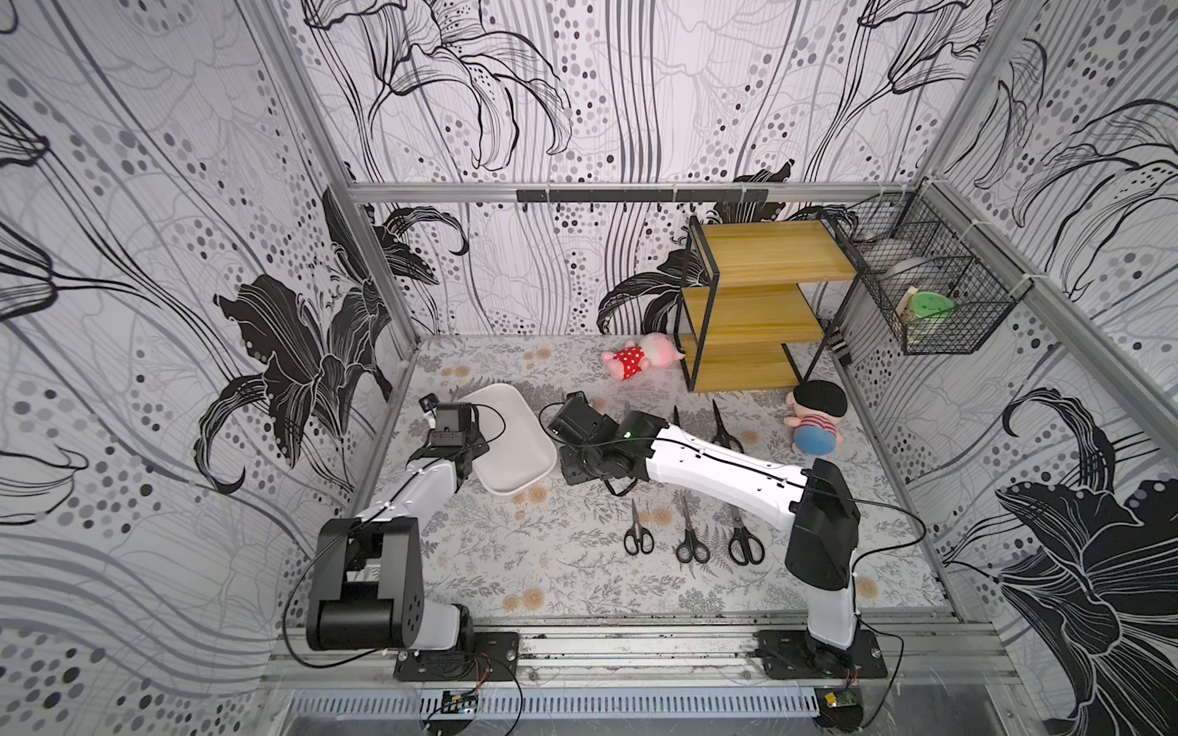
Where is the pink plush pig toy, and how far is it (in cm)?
(656, 349), 111.8 cm
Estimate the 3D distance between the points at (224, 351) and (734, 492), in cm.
74.1
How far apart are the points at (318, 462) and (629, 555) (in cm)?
63.7
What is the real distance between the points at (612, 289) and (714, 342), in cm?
32.2
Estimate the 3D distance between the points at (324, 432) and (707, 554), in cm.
79.4
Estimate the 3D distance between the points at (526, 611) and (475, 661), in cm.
10.8
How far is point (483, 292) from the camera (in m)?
1.166
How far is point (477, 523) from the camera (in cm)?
90.8
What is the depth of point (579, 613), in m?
0.801
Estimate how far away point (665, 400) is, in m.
1.104
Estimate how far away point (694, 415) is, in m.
1.074
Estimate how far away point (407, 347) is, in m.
1.266
